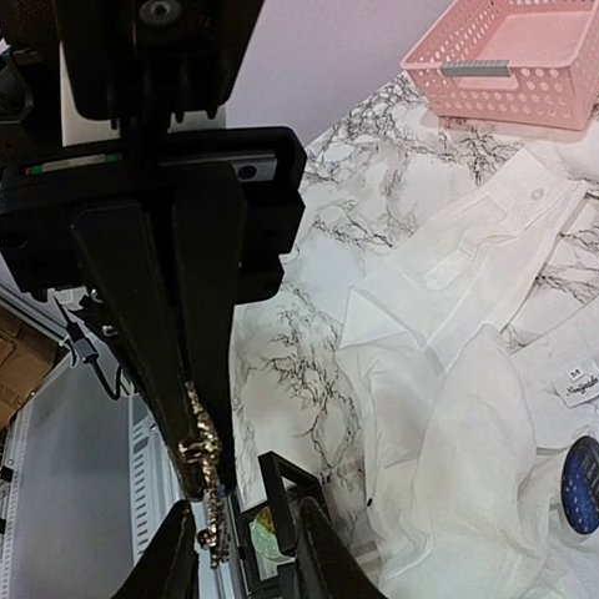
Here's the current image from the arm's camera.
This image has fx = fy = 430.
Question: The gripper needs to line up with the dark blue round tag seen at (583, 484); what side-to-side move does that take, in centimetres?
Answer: right by 14.3

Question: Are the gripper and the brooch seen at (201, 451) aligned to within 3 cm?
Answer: yep

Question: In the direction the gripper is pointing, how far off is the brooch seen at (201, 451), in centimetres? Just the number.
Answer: 0.6

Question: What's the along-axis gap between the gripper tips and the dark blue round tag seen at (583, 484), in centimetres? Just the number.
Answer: 1.8

